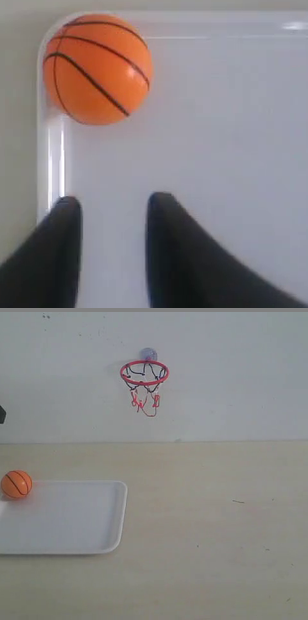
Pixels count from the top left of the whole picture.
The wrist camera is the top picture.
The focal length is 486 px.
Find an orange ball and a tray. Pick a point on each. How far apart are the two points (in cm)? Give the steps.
Orange ball: at (97, 70), depth ~ 24.0 cm
Tray: at (294, 154), depth ~ 30.2 cm
Gap in the image plane ~ 12.8 cm
Depth gap = 30.2 - 24.0 = 6.2 cm
Straight-line distance = sqrt(gap in the image plane**2 + depth gap**2) = sqrt(12.8**2 + 6.2**2) = 14.2 cm
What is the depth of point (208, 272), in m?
0.080
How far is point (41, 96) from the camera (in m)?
0.290
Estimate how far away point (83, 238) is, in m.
0.093
